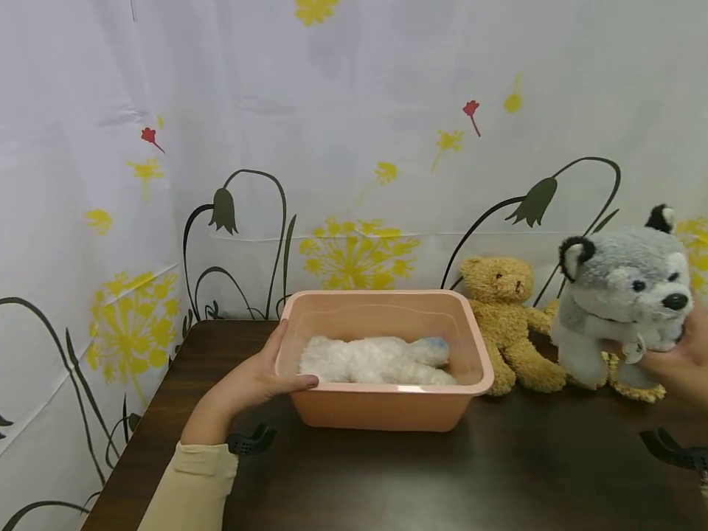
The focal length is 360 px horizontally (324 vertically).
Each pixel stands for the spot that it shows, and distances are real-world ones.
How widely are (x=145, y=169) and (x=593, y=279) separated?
652mm

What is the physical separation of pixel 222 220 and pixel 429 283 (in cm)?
47.8

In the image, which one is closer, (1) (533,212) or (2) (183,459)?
(2) (183,459)

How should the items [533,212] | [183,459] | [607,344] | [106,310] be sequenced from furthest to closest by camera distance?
[533,212] → [106,310] → [607,344] → [183,459]

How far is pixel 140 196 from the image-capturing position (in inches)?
22.86

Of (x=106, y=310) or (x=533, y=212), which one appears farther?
(x=533, y=212)

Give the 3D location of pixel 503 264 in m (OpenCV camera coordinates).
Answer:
(0.297, -0.001, 0.745)

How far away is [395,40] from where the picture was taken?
1.784 feet

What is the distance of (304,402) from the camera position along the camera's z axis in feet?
1.830

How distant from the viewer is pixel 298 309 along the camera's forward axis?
2.112 ft

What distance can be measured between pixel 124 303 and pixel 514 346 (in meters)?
0.737

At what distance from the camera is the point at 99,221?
0.541m

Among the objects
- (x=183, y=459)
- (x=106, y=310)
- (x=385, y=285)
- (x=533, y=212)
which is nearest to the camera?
(x=183, y=459)

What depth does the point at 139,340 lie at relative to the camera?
65.0cm

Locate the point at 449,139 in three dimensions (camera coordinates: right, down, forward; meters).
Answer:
(0.166, -0.242, 0.641)

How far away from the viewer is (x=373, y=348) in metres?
0.656

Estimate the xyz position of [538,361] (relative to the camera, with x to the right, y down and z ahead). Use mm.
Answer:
(333, 194, 680)

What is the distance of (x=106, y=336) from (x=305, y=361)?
13.45 inches

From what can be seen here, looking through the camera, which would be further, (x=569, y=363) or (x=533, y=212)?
(x=533, y=212)

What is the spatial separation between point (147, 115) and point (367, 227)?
17.39 inches

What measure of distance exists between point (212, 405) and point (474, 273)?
21.90 inches

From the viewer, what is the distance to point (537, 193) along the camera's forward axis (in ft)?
2.335

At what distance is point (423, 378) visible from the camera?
0.651 m
